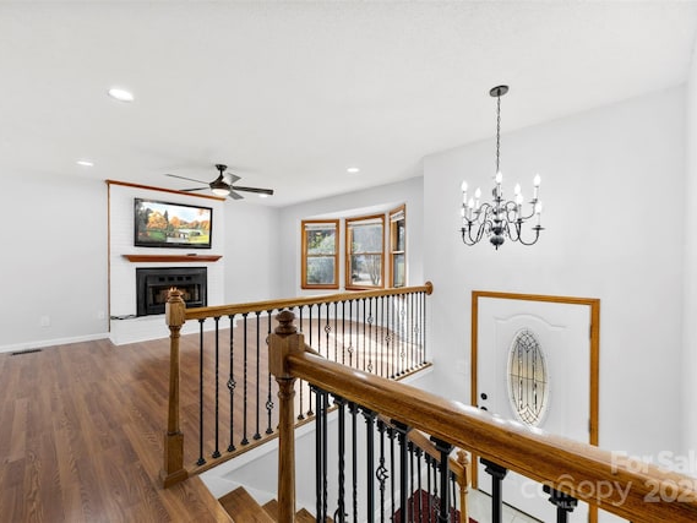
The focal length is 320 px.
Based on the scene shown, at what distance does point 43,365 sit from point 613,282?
605cm

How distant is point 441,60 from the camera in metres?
2.08

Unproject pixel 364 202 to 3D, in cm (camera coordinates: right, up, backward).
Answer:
(29, 108, -585)

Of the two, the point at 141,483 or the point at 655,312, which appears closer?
the point at 141,483

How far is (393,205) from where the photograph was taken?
5.52 meters

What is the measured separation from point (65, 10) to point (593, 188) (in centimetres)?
379

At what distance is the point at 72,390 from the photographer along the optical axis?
10.2ft

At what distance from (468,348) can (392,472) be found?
2.44 metres

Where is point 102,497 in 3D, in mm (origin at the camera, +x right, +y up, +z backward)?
(-1340, -1287, -1731)

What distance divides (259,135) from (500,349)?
329cm

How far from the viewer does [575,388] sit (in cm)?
281

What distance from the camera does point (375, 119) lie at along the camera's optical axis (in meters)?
2.96

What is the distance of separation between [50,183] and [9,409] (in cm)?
344

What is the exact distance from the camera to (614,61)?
2.12 metres

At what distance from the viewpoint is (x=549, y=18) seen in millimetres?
1734

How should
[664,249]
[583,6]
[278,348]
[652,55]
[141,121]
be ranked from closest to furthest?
[278,348] < [583,6] < [652,55] < [664,249] < [141,121]

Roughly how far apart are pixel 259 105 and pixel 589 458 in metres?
2.92

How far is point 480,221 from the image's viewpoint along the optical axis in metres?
3.53

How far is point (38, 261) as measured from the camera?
456cm

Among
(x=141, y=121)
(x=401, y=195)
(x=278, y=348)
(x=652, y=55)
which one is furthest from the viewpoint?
(x=401, y=195)

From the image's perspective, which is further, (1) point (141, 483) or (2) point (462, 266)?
(2) point (462, 266)

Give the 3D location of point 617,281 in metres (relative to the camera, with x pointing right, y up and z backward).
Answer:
(2.20, -0.16, -2.63)

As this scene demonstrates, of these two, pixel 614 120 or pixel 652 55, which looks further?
pixel 614 120
